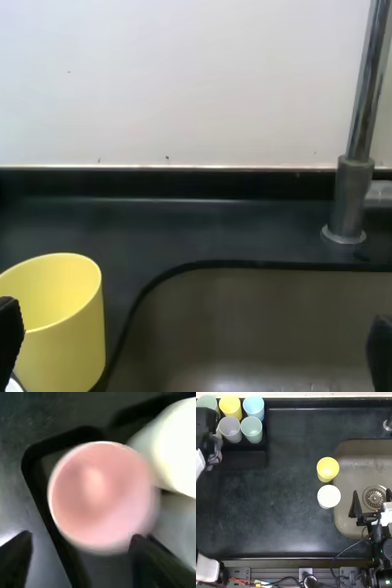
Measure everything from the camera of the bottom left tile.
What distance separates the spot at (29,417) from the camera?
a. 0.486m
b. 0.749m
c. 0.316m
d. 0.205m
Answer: d.
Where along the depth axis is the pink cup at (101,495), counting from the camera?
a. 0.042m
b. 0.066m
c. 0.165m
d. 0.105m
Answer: c.
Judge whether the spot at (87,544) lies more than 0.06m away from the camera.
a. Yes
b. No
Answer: a.
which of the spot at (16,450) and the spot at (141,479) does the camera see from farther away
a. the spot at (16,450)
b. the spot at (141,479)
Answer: a.
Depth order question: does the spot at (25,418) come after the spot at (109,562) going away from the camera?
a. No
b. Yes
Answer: a.
